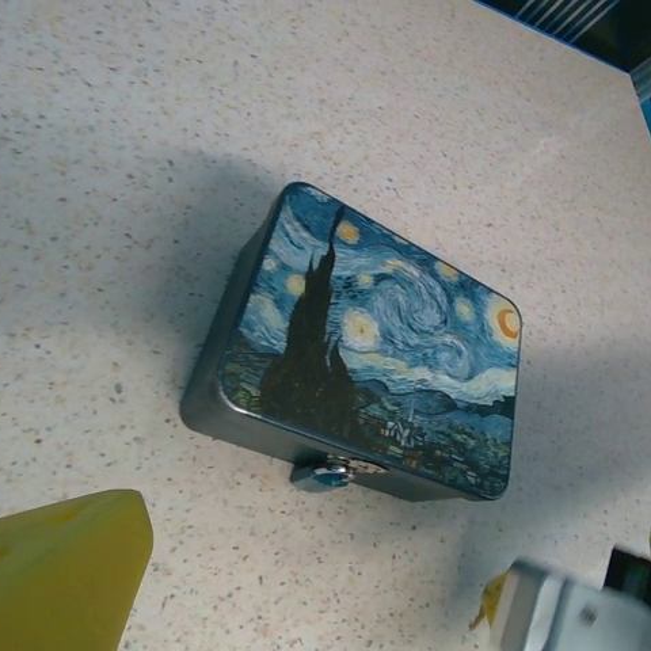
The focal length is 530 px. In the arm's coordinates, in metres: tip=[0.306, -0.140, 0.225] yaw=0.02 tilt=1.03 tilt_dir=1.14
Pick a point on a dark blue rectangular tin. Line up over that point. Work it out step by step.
Dark blue rectangular tin: at (379, 351)
Spot straight below the gripper: (147, 537)
Error right in the picture ≈ 0.082 m
Error up in the picture ≈ 0.090 m
Picture right, in the arm's axes = (cos(yaw), sin(yaw)) = (cos(0.02), sin(0.02)) = (1.000, 0.020)
Picture up, in the arm's axes = (-sin(yaw), cos(yaw)) = (-0.020, 1.000)
Move = error right · picture right + error up · picture up = 0.082 · (1.000, 0.020) + 0.090 · (-0.020, 1.000) = (0.080, 0.092) m
Target = tip + move = (0.306, -0.140) + (0.080, 0.092) = (0.386, -0.048) m
Distance to move = √(0.080² + 0.092²) = 0.122 m
Lined up before moving (within 0.02 m)? 0.122 ≥ 0.02, so no
